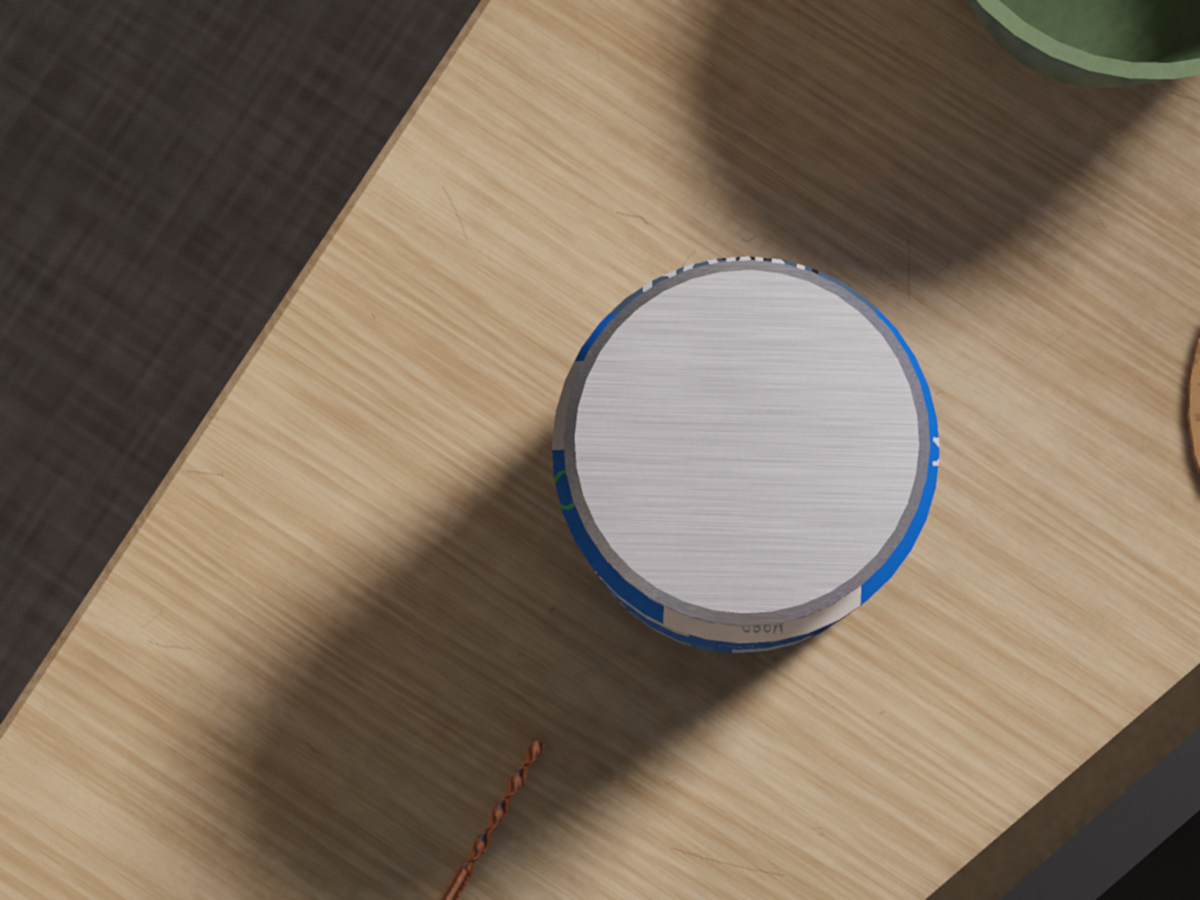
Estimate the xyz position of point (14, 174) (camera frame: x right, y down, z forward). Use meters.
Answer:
(-0.240, -0.113, 1.610)

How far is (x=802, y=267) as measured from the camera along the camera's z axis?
2.282 ft

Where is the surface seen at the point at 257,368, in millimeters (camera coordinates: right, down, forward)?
(-71, -17, 814)

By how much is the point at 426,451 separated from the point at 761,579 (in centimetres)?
15.5

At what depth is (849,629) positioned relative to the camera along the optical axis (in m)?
0.81

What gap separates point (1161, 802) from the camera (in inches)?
26.93

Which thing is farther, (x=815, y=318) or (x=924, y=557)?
(x=924, y=557)

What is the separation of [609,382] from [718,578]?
38mm

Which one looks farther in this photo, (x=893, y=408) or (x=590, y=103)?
(x=590, y=103)

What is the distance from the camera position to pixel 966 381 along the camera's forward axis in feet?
2.66

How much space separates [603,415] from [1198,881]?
0.20 meters

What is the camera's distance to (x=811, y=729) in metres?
0.81

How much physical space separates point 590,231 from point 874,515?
0.526 ft

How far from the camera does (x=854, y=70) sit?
0.81 meters

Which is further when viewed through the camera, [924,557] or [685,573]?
[924,557]

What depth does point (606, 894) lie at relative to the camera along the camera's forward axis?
805 mm

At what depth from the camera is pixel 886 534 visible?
2.206 feet

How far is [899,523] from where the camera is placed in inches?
26.48

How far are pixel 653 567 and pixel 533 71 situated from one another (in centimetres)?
17.6

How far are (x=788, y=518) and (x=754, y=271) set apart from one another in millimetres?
43

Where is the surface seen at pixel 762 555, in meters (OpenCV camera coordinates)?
(0.028, 0.018, 0.673)
